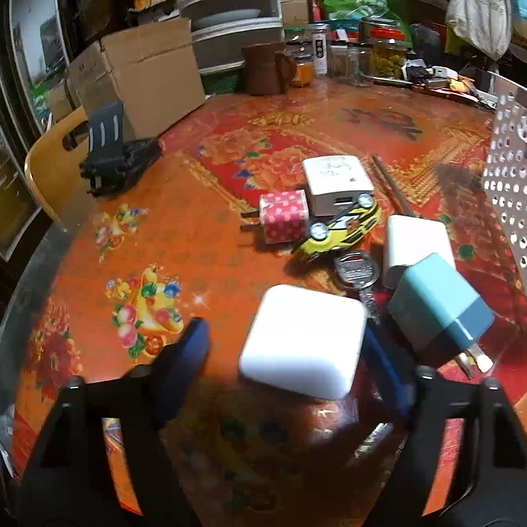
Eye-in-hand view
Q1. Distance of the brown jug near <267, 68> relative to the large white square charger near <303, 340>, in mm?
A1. That's roughly 483 millimetres.

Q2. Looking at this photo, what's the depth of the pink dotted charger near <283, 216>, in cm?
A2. Looks like 15 centimetres.

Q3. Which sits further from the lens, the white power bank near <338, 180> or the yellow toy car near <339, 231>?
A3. That would be the white power bank.

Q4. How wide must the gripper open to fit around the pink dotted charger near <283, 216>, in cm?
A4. That'd be about 3 centimetres.

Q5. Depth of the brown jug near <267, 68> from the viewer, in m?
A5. Depth: 0.38 metres.

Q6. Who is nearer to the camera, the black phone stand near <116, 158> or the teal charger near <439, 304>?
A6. That's the teal charger.

